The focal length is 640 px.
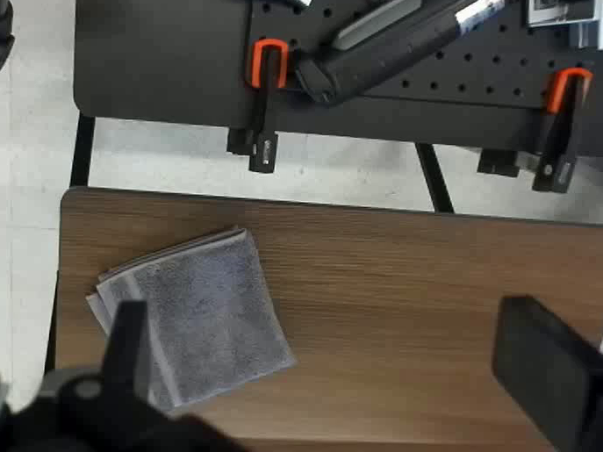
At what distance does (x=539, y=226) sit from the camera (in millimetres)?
724

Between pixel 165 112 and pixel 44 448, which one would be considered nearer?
pixel 44 448

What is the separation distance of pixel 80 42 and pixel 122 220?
0.620ft

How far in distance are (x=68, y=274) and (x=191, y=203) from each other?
149mm

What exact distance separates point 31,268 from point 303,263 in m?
0.857

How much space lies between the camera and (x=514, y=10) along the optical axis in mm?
567

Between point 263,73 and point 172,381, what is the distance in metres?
0.343

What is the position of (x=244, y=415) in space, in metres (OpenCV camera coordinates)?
(-0.066, 0.218, 0.728)

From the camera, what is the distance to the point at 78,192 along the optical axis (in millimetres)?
617

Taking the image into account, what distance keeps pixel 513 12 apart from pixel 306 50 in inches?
6.93

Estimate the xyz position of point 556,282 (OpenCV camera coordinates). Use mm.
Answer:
(278, 63, 752)

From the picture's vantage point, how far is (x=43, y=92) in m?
1.211

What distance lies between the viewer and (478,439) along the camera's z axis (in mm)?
808

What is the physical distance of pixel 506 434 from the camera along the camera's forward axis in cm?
81.3

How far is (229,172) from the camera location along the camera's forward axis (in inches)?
52.81

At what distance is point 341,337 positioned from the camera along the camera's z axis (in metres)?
0.721

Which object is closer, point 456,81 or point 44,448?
point 44,448

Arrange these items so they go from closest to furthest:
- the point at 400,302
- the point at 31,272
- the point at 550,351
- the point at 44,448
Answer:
1. the point at 44,448
2. the point at 550,351
3. the point at 400,302
4. the point at 31,272

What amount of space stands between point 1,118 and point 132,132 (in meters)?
0.256

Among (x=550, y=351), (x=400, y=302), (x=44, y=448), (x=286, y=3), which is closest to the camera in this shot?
(x=44, y=448)

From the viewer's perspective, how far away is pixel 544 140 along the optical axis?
0.619 meters

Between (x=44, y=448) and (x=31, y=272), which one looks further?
(x=31, y=272)

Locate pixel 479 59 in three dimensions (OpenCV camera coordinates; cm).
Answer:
(14.8, -14.0, 57.4)
